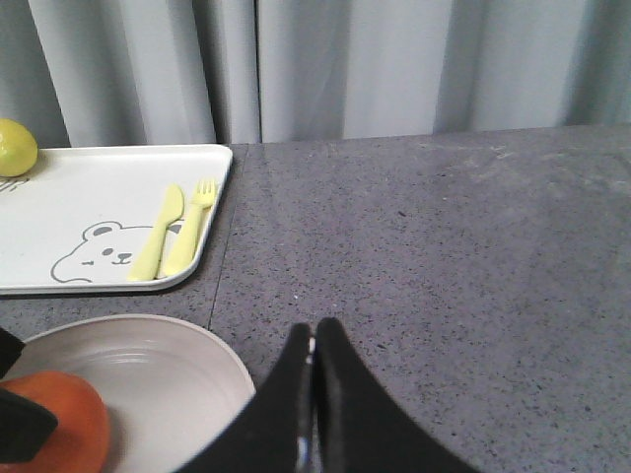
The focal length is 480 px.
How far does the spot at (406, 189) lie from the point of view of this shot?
0.525m
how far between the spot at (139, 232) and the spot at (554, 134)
0.519m
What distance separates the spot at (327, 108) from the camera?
0.650m
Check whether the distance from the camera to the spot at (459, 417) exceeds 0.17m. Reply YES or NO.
YES
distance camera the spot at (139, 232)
0.464m
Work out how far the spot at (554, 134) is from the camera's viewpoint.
0.629m
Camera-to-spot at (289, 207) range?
0.501m
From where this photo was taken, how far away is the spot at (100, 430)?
0.253m
